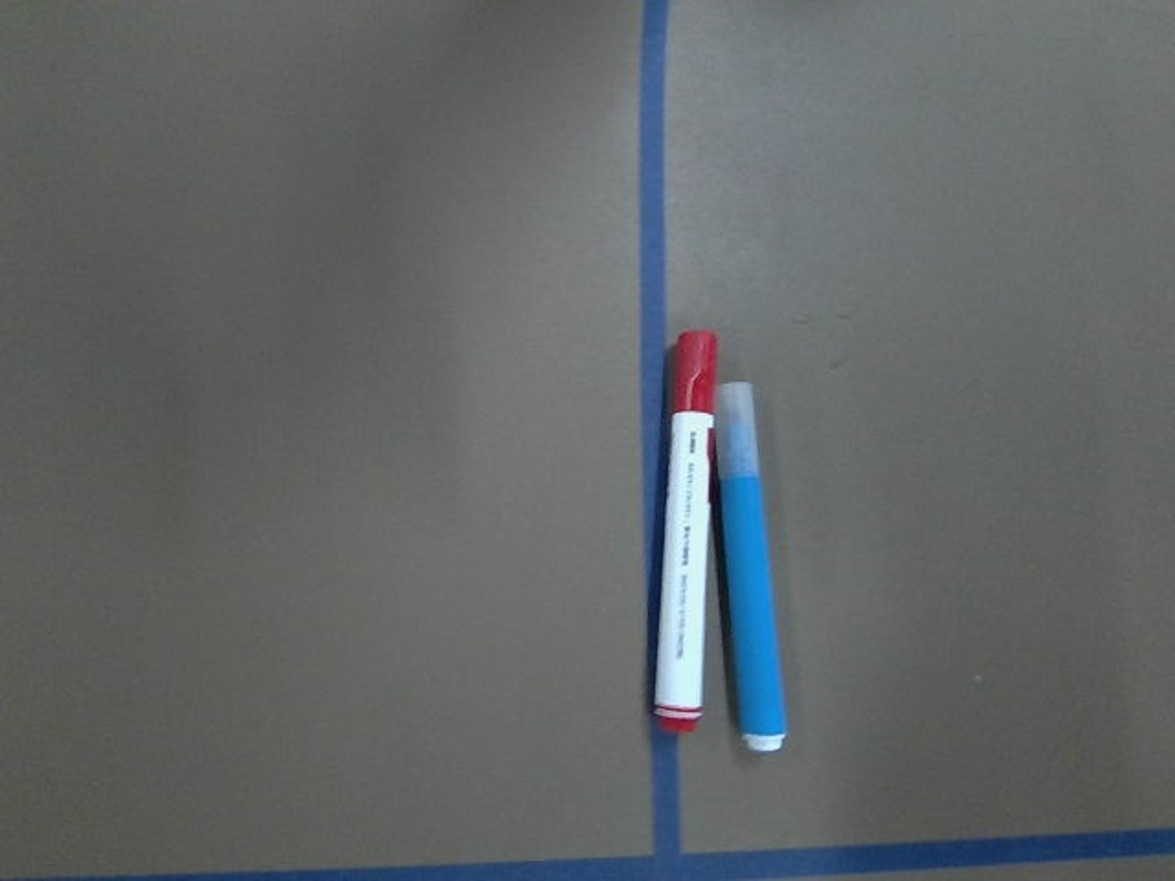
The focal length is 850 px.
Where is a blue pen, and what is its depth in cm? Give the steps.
Position in the image: (744, 524)
Edges: (727, 385), (766, 752)
Apparent span = √((766 − 727)² + (752 − 385)²) = 369 px
Real span ≈ 13.1 cm
Distance from the camera = focal length × real span ÷ apparent span = 850 × 13.1 ÷ 369 = 30.2 cm
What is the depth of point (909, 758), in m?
0.32
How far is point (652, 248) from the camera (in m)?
0.33
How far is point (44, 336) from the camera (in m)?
0.28
